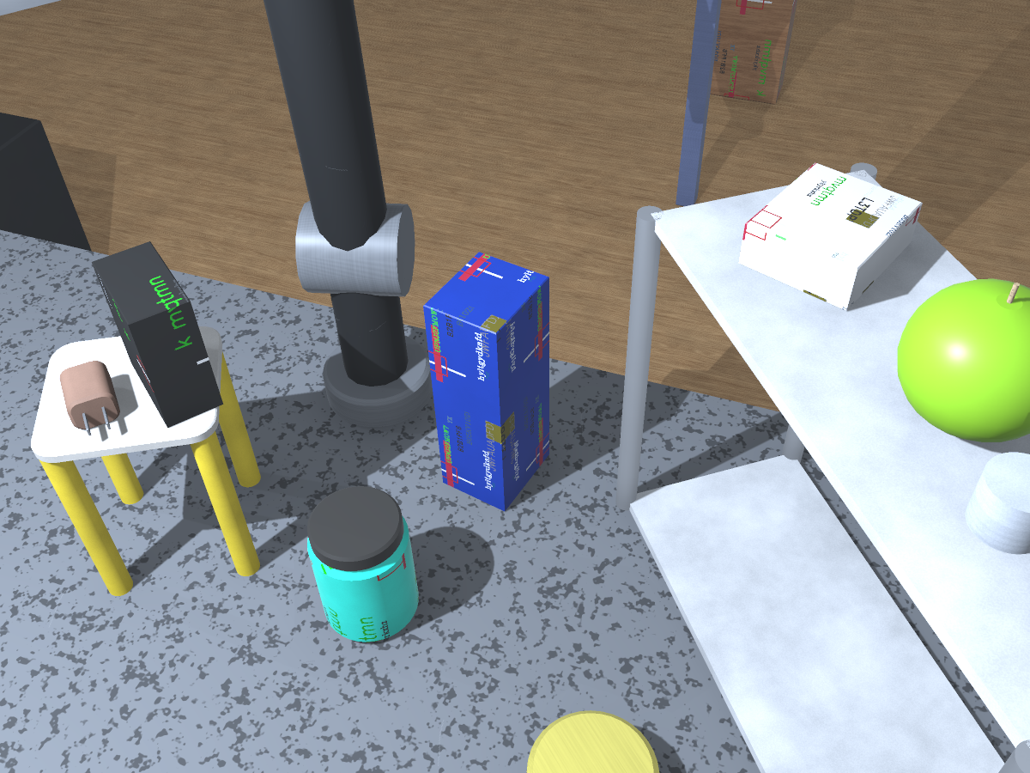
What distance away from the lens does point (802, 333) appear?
55.8cm

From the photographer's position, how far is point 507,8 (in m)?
3.055

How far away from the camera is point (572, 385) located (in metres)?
0.946

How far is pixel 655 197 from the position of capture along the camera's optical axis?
2.324 metres

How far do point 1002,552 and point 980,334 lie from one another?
9.8 centimetres

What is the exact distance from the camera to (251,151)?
8.219 feet

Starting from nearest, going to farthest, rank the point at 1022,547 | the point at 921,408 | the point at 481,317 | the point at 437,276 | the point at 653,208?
1. the point at 1022,547
2. the point at 921,408
3. the point at 653,208
4. the point at 481,317
5. the point at 437,276

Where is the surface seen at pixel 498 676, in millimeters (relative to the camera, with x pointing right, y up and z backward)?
(-12, -210, -733)

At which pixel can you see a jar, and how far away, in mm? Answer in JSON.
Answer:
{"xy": [363, 563], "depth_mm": 687}

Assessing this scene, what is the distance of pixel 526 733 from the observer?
70.1cm

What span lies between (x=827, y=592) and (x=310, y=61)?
53.5 centimetres

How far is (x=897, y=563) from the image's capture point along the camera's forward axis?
44.9 centimetres

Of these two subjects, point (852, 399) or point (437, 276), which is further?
point (437, 276)

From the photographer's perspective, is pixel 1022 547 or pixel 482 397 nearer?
pixel 1022 547

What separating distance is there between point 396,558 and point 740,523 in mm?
288

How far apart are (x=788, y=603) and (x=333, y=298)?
0.437m

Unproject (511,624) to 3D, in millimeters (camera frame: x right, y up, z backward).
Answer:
(-3, -180, -764)

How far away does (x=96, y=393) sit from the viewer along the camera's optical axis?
674 millimetres
